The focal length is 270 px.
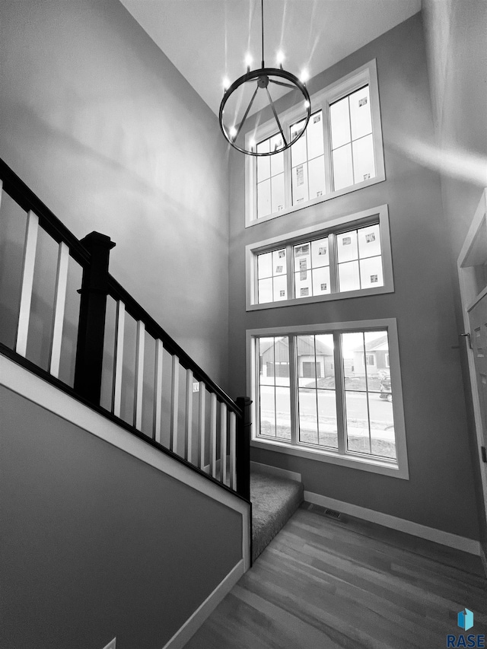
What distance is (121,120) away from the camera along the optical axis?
2.98 meters

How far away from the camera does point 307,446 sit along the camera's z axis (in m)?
3.50

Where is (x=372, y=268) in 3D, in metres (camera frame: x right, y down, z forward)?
(1.56, -0.68, 3.29)

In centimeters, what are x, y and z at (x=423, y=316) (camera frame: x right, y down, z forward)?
(188, -8, 284)

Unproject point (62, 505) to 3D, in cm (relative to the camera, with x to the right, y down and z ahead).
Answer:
(-76, 77, 115)

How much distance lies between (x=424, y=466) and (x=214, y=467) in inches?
86.6

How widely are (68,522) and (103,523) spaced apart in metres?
0.18

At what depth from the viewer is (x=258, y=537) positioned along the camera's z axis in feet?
7.87

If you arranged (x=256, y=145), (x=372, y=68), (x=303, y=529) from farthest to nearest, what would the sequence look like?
(x=256, y=145) > (x=372, y=68) > (x=303, y=529)

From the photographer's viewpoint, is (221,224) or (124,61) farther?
(221,224)

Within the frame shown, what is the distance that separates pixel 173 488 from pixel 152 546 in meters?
0.29

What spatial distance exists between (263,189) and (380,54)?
2091mm

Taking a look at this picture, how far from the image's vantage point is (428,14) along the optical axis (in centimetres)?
272

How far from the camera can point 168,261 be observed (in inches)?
134

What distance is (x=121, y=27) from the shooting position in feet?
10.1

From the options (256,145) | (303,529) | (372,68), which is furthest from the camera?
(256,145)

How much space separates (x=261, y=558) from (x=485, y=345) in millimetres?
2444

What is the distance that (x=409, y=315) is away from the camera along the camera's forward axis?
2.92m

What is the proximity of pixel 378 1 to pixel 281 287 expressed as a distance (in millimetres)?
3414

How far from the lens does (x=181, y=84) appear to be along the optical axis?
3850 mm

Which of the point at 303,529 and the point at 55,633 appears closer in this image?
the point at 55,633

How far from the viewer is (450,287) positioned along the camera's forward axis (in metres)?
2.72

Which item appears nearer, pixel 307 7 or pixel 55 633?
pixel 55 633
